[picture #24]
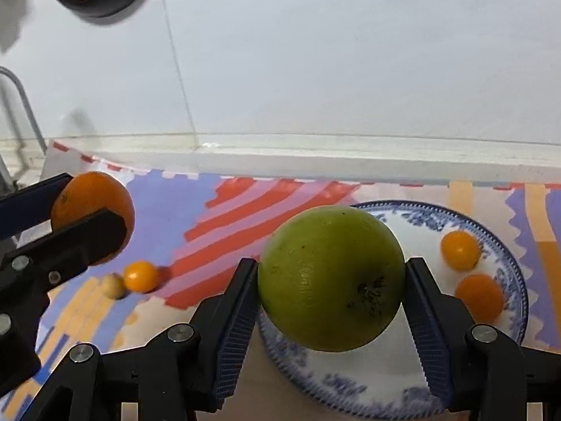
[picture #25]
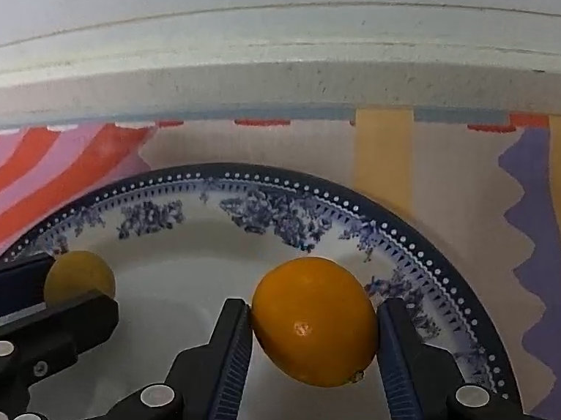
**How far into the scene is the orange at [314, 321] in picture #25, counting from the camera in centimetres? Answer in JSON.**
{"result_cm": 11}

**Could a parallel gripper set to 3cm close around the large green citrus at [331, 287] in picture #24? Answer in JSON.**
{"result": false}

